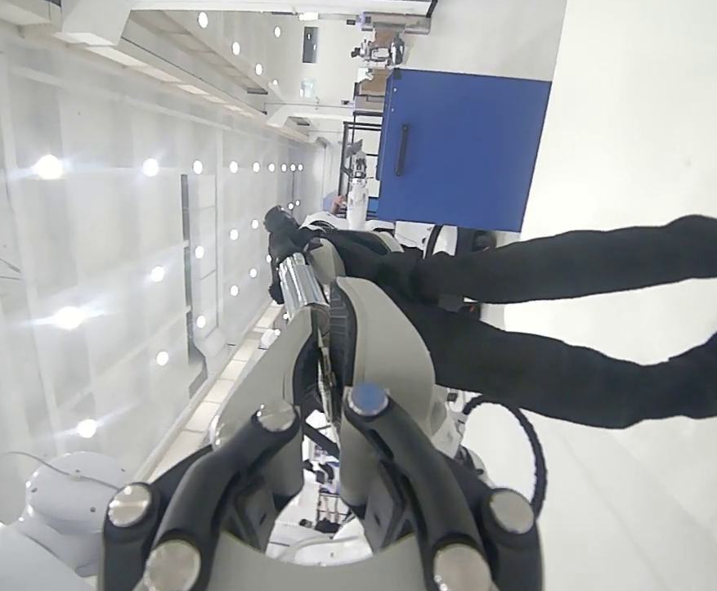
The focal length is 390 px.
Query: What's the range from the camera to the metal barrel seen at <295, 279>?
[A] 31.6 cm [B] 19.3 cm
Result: B
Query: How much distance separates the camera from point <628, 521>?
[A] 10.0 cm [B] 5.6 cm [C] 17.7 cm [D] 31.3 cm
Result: D
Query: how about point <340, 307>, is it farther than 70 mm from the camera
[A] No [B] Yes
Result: B
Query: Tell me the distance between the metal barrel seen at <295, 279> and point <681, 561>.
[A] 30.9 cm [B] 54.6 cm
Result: A
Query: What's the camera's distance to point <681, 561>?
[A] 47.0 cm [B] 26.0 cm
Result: B
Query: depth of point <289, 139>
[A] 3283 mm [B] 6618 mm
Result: B
